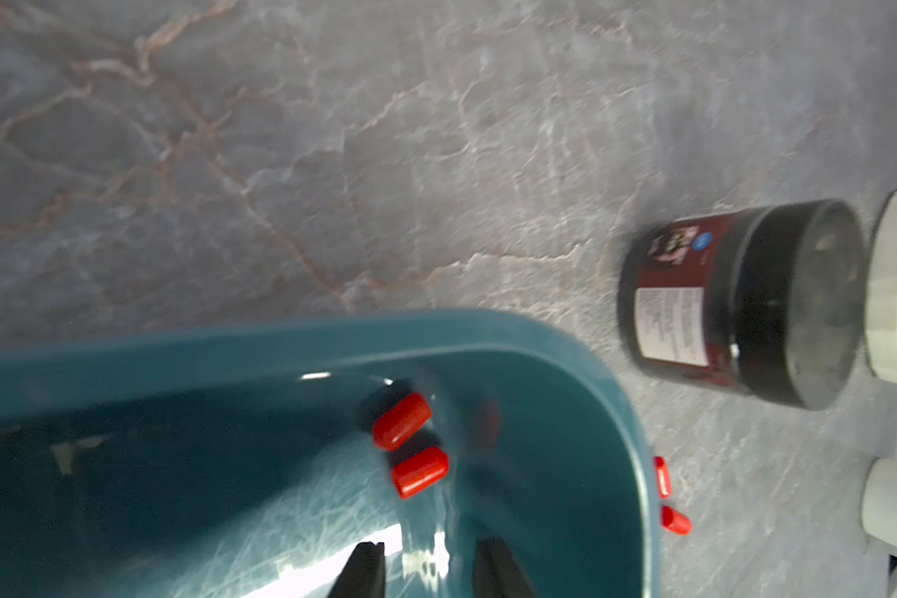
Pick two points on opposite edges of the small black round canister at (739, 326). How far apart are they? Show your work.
Physical size ≈ 6.2 cm
Edge pixels: (736, 390), (745, 209)
Size in pixels = √((745 - 736)² + (390 - 209)²) = 181 px
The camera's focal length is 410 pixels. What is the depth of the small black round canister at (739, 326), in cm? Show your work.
Depth = focal length · physical size / size in pixels = 410 · 6.2 / 181 = 14.0 cm
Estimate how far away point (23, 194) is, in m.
0.08
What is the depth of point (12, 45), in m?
0.08
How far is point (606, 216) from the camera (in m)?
0.17
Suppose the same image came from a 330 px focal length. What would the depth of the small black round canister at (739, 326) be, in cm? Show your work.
Depth = focal length · physical size / size in pixels = 330 · 6.2 / 181 = 11.3 cm
